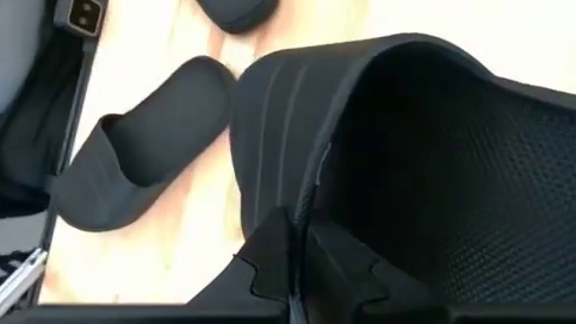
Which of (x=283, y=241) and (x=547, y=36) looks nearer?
(x=283, y=241)

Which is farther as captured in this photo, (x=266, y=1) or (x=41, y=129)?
(x=41, y=129)

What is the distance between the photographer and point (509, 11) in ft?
1.212

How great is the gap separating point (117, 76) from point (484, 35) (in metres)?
0.431

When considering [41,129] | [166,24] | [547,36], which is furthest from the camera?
[41,129]

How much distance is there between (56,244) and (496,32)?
0.577 meters

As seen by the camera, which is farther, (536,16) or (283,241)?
(536,16)

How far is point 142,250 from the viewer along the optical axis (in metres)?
0.460

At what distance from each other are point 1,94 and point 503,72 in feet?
2.895

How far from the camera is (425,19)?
39.1cm

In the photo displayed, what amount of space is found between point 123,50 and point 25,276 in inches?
12.76

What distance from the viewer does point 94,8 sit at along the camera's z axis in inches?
19.56

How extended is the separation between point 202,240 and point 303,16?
27.9cm

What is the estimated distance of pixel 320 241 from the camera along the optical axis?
8.1 centimetres

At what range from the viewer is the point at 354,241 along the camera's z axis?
83mm

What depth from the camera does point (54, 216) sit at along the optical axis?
50.8cm

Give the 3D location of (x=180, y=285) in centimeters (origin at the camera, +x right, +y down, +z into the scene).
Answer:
(-12.6, 14.4, 43.9)

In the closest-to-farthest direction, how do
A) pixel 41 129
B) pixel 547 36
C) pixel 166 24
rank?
pixel 547 36 → pixel 166 24 → pixel 41 129

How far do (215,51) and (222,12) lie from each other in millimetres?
48

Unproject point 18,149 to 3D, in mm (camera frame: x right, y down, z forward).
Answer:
(-589, -27, 786)

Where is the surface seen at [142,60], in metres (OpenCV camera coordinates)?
(-0.191, -0.134, 0.487)

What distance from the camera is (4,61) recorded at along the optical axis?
722 millimetres

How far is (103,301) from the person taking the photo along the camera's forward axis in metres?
0.473
